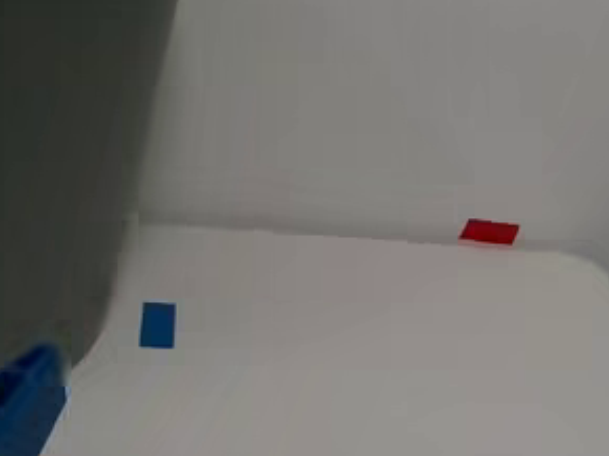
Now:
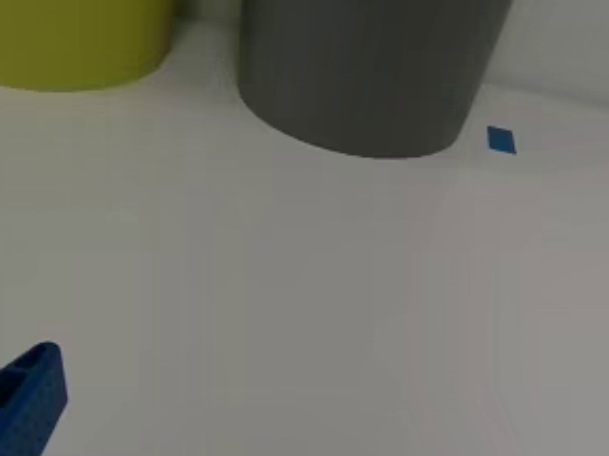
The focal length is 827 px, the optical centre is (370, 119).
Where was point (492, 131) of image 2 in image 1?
[148, 310]
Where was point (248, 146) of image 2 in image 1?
out of view
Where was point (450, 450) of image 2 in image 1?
out of view
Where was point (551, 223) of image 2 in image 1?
out of view
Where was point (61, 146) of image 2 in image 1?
out of view
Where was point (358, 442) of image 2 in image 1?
out of view
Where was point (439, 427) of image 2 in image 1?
out of view
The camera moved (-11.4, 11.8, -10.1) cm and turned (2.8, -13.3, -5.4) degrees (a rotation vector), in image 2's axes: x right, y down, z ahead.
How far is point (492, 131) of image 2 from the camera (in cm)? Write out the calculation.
In image 1: (148, 310)
Lens distortion: small
Without the rotation = (148, 310) rotated by (-2.8, 13.3, 5.4) degrees = (325, 333)
Shift in y = 333 − 131 = 202 px
Pixels from centre = 333 − 119 = 214 px
Depth = (focal length × move down − pixels from centre × move ahead) ÷ shift = (827 × 11.8 − 214 × (-10.1)) ÷ 202 = (9758.6 − (-2161.4)) ÷ 202 = 11920 ÷ 202 = 59.0 cm
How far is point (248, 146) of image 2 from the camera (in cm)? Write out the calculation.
In image 1: out of view, so can't triangulate
Estimated depth ≈ 49.1 cm
